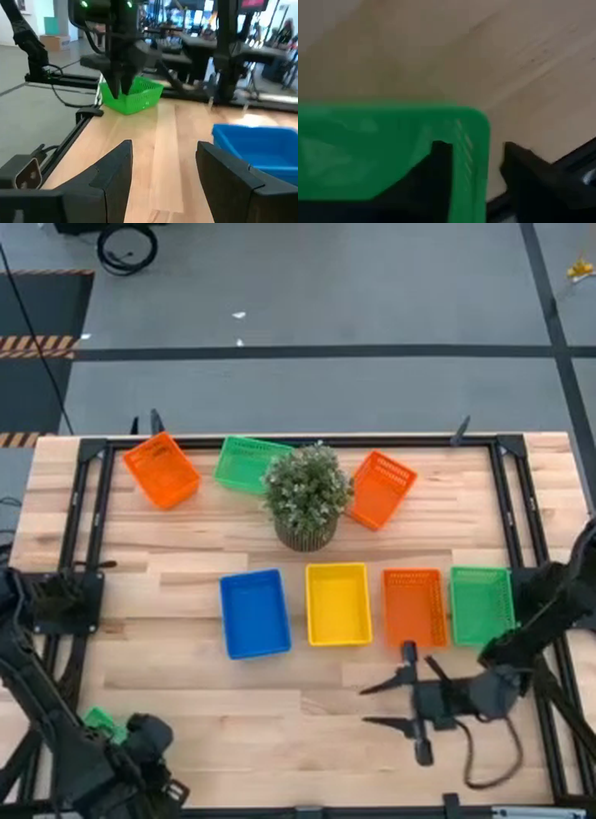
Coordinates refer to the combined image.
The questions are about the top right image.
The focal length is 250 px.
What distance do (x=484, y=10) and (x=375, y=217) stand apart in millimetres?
140

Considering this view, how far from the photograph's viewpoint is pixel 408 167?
18.1cm

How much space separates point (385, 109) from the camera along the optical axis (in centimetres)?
16.7

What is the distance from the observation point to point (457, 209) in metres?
0.185

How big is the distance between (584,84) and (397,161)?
0.463ft

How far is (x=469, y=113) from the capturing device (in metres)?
0.168

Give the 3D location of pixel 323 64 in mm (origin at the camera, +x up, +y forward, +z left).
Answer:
(30, 156, 77)

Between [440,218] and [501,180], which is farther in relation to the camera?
[501,180]

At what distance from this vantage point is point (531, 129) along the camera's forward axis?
17.4cm

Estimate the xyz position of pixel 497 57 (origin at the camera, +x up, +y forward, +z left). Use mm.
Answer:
(34, 157, -33)

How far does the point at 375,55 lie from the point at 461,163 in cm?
9.4

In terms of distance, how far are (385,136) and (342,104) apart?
0.034m

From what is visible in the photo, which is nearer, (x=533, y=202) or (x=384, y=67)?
(x=533, y=202)

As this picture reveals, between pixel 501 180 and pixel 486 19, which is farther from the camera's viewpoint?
pixel 501 180

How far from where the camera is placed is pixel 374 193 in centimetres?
18.8

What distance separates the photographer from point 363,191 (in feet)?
0.613

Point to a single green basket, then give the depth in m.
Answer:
(351, 151), 0.174 m

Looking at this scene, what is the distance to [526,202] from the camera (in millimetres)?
81
